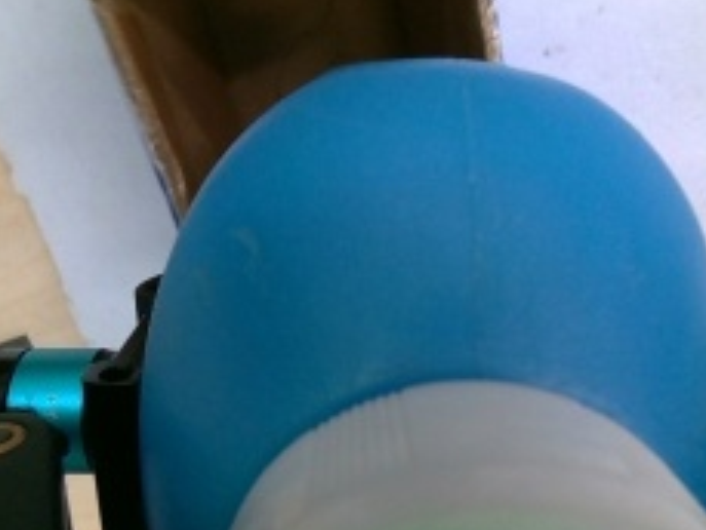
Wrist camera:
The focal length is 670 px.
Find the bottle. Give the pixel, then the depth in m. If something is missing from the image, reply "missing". (430, 288), 0.079 m
